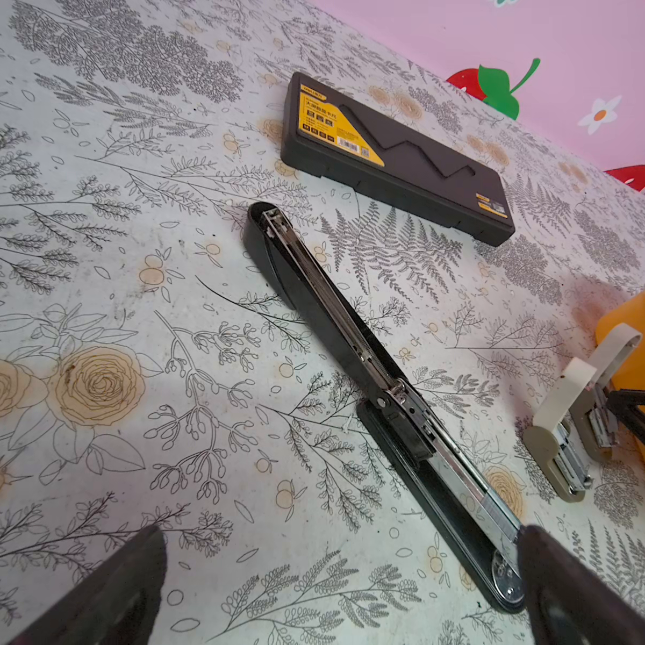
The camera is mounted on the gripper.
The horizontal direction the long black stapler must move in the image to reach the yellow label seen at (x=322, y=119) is left.
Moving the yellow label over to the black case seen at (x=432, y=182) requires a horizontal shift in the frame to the right.
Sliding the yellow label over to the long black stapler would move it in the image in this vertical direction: down.
